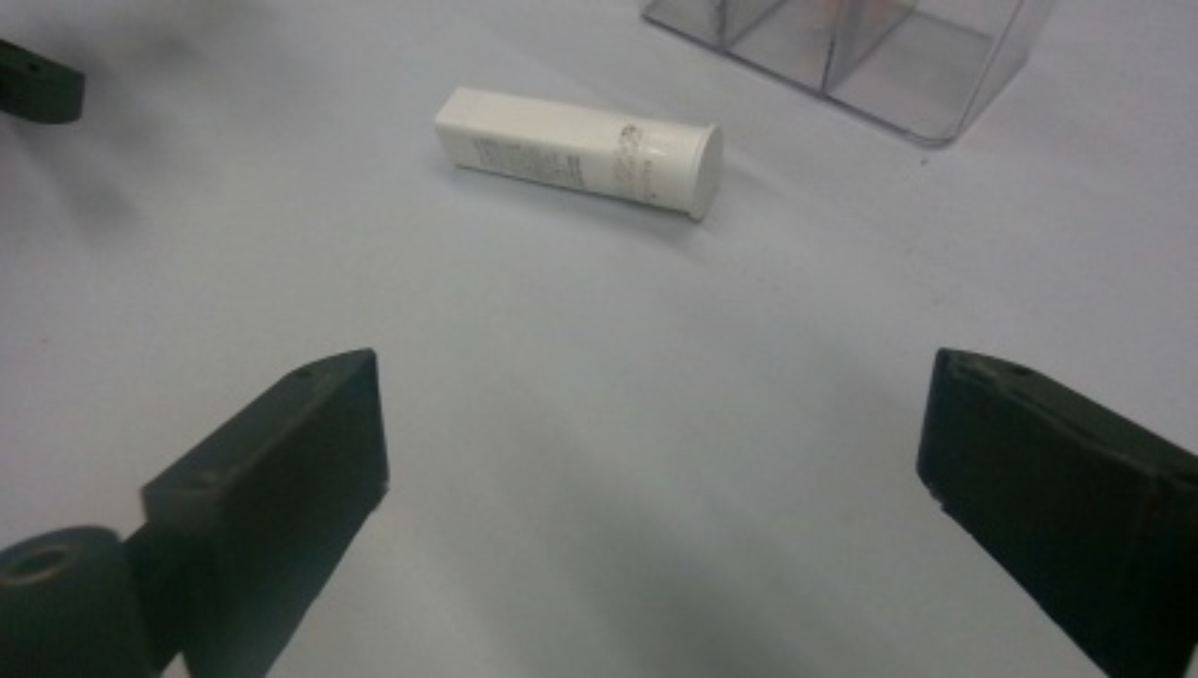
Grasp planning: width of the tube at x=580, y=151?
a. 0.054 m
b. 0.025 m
b
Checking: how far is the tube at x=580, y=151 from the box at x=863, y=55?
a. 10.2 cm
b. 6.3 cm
a
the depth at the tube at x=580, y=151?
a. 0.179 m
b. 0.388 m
a
